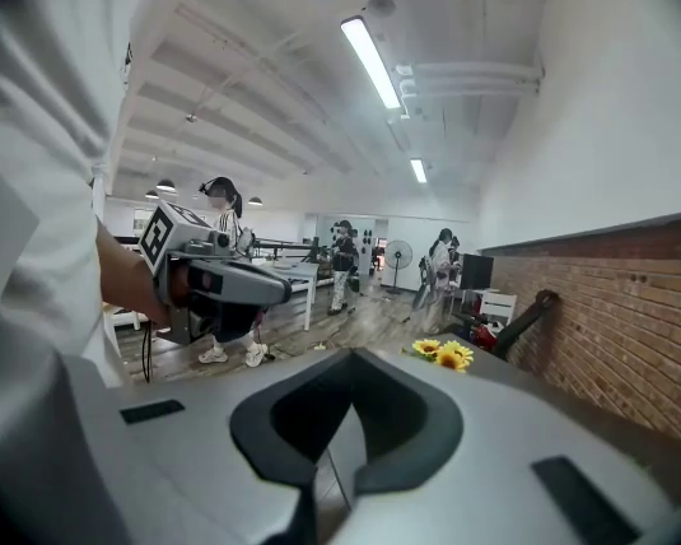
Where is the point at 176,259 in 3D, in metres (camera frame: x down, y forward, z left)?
(-0.011, 0.172, 0.175)

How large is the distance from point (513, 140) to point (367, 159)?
3.668 m

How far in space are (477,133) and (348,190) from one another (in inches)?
152.48

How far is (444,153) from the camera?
3.021 metres

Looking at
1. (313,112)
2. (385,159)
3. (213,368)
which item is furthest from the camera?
(385,159)

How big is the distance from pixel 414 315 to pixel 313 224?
3381mm

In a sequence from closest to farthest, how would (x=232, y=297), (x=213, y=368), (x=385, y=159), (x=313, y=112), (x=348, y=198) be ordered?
(x=232, y=297)
(x=213, y=368)
(x=313, y=112)
(x=385, y=159)
(x=348, y=198)

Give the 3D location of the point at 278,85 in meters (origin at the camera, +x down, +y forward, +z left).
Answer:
(-2.907, 2.188, 1.045)

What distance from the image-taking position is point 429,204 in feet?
15.869

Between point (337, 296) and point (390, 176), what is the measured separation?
4031 mm

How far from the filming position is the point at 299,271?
2559 mm

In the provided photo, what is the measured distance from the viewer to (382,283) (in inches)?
219.69

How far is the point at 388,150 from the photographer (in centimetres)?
396.3

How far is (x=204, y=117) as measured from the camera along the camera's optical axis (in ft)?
8.729

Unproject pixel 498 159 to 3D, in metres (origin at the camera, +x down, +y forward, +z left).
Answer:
(-1.861, 2.314, -2.649)

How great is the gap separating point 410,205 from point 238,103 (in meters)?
4.793

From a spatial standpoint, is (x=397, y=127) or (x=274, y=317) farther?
(x=274, y=317)

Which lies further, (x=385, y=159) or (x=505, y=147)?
(x=385, y=159)

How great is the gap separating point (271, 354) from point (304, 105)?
12.199 ft

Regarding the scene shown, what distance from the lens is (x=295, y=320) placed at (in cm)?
287.2

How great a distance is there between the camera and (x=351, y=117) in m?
2.881

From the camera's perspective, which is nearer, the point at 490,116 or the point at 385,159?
the point at 490,116

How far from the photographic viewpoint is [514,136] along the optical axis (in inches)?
59.22
